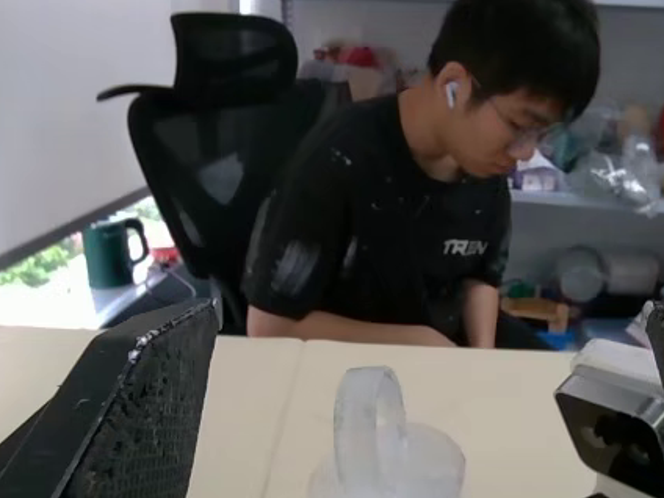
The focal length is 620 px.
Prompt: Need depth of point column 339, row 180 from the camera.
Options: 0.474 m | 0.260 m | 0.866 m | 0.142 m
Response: 0.866 m

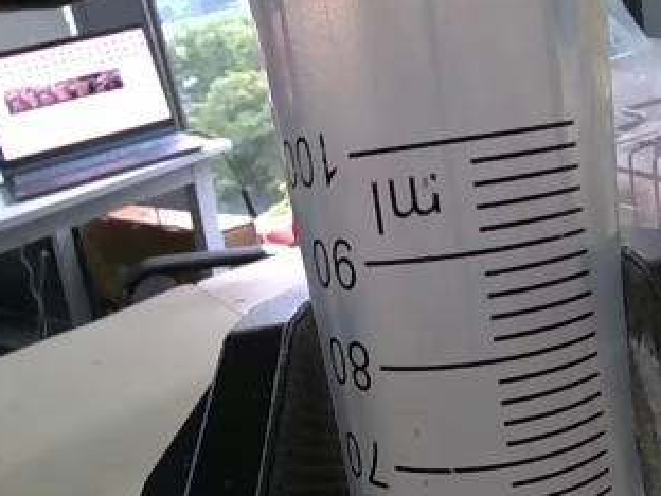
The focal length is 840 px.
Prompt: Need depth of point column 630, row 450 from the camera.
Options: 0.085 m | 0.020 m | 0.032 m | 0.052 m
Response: 0.085 m

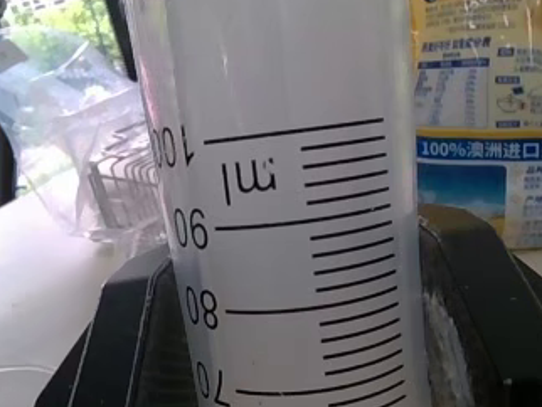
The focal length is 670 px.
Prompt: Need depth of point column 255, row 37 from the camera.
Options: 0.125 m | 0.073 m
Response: 0.073 m

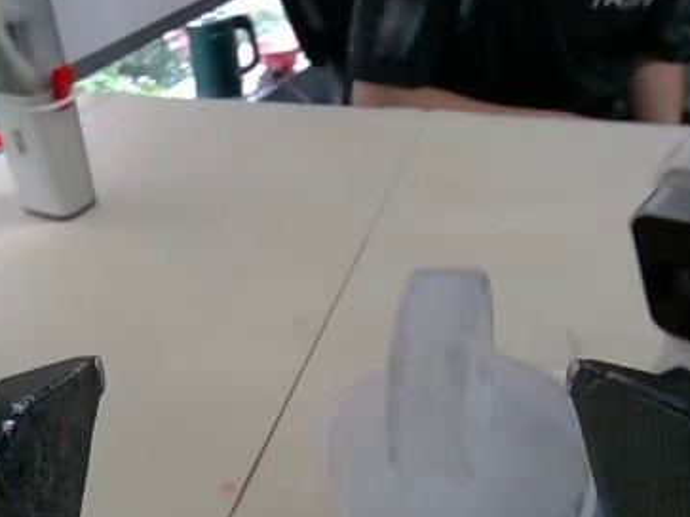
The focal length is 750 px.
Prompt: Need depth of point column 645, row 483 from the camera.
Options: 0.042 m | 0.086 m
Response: 0.086 m

